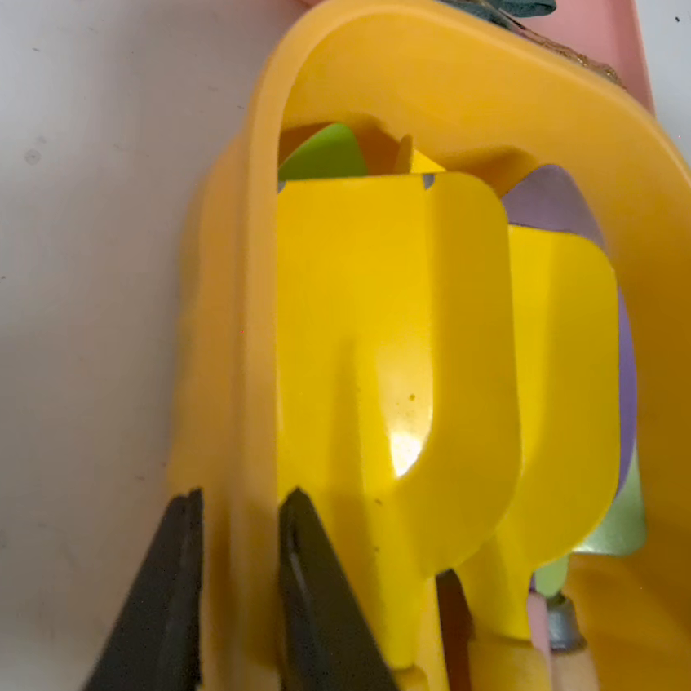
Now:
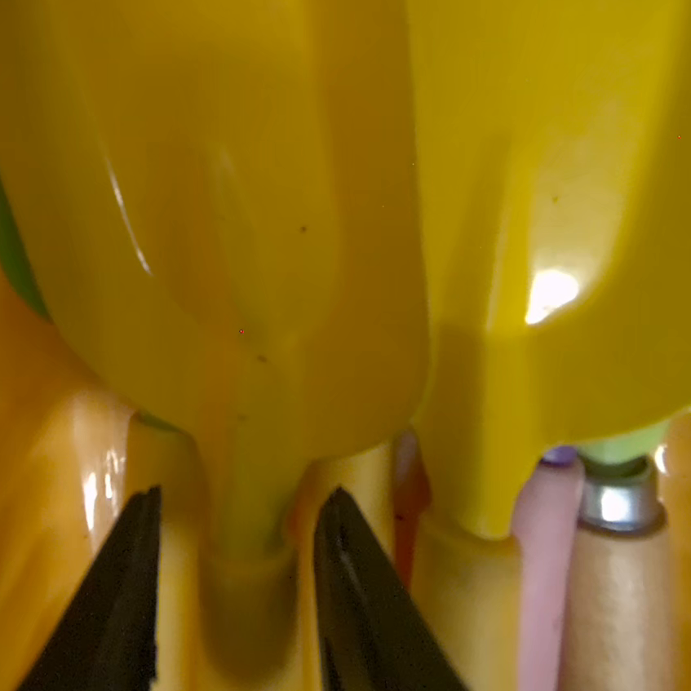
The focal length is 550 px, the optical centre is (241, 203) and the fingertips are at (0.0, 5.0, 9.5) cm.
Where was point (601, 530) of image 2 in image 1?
[555, 650]
